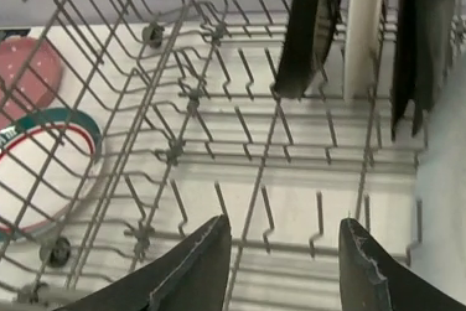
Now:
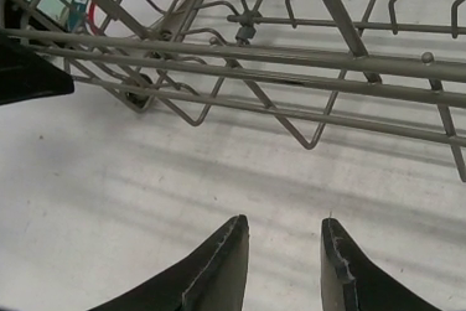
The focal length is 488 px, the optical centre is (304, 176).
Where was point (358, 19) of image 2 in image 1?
[239, 233]
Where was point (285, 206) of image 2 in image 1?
out of view
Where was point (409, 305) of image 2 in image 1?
on the gripper
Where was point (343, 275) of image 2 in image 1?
on the gripper
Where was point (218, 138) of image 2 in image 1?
out of view
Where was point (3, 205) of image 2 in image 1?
out of view
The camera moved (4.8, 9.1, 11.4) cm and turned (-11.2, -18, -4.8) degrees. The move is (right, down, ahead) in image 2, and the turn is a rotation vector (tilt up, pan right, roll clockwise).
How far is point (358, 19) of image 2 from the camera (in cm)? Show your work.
In image 1: (239, 233)
Lens distortion: small
Corrected for the turn = (239, 233) rotated by (11.2, 18, 4.8) degrees = (393, 138)
Disparity in y = 138 - 19 = 119 px
Pixels from centre = 138 - 176 = -38 px
Depth = (focal length × move down - pixels from centre × move ahead) / disparity = (488 × 9.1 - (-38) × 11.4) / 119 = (4440.8 - (-433.2)) / 119 = 4874 / 119 = 41.0 cm
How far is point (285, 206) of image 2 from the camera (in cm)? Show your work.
In image 1: out of view, so can't triangulate
Depth ≈ 37.4 cm
